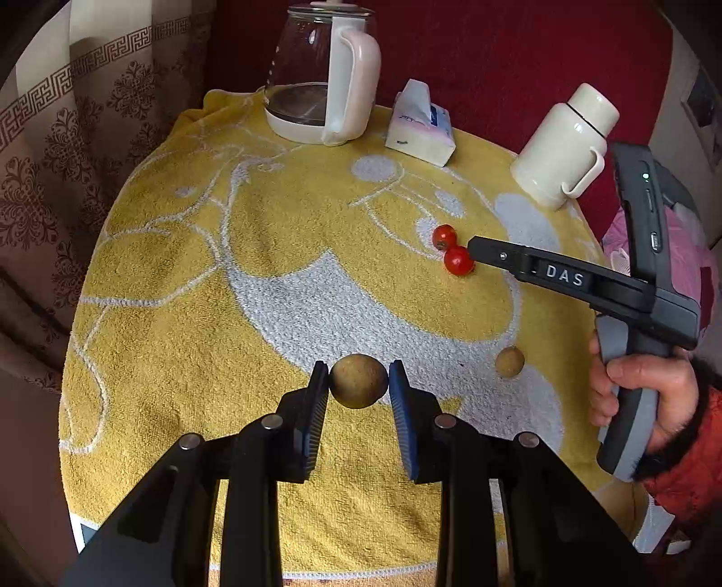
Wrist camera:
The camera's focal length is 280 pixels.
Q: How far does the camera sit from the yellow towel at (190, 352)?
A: Looking through the camera, the yellow towel at (190, 352) is about 17.1 cm away.
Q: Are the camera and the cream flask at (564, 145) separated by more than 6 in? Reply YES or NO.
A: YES.
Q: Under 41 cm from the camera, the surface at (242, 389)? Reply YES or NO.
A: YES.
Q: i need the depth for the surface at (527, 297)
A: The depth of the surface at (527, 297) is 27.5 cm.
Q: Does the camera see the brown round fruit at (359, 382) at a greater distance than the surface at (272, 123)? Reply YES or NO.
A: NO.
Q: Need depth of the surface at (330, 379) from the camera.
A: Measured from the camera, the surface at (330, 379) is 11.6 cm away.
